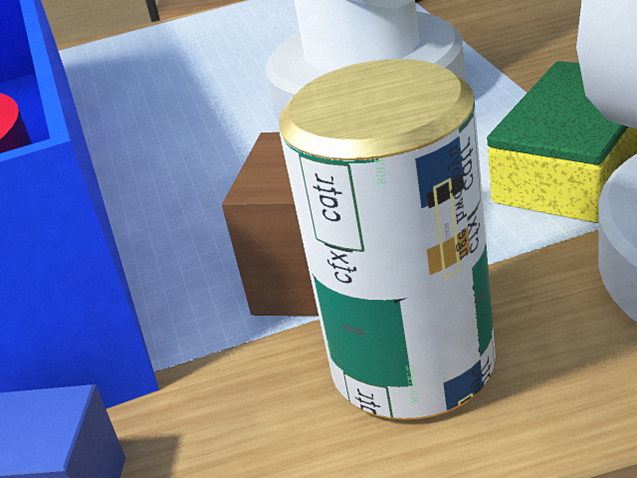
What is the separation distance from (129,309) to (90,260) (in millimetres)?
28

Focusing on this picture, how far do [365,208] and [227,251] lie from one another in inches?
7.24

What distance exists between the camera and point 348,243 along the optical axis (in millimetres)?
312

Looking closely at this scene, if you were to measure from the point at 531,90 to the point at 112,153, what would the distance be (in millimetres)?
259

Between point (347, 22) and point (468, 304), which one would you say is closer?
point (468, 304)

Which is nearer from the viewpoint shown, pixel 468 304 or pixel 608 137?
pixel 468 304

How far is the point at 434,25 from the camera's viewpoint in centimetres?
57.6

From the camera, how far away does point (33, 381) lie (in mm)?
374

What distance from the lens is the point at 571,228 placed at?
0.441m

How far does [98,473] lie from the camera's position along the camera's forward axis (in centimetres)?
33.7

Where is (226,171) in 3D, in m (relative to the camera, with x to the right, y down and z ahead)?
(-0.053, -0.039, 0.541)

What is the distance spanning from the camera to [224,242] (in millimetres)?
481

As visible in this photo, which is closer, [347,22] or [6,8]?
[347,22]

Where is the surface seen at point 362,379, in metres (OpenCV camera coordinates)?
(0.016, 0.052, 0.349)

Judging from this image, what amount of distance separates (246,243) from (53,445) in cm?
12.2

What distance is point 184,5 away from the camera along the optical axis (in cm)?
201.1

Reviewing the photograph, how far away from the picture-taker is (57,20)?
2.991m

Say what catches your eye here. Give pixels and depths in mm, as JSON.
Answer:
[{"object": "sponge", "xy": [556, 148], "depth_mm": 429}]
